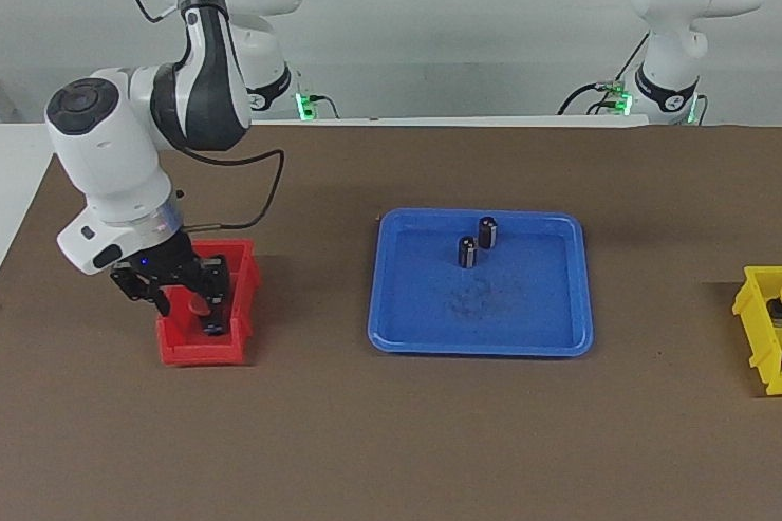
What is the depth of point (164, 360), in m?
0.932
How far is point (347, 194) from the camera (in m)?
1.137
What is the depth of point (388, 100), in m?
2.003
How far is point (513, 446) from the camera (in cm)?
88.5
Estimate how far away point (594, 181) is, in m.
1.170
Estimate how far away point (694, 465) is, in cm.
87.4
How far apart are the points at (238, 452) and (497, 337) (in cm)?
39.6
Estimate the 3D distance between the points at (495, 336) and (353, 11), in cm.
114.5
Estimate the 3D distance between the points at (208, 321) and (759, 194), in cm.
94.1
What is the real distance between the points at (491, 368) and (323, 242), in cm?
35.5
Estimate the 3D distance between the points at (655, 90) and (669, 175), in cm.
23.1
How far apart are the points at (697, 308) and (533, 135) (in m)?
0.443
